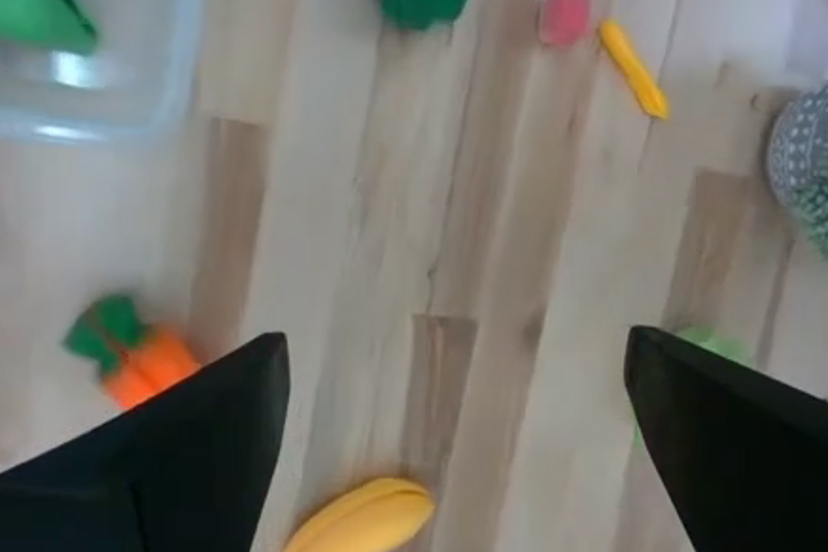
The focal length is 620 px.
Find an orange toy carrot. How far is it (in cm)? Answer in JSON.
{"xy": [142, 358], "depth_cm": 26.9}
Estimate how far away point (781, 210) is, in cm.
42.2
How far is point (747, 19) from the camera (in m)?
0.389
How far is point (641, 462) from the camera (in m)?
0.419
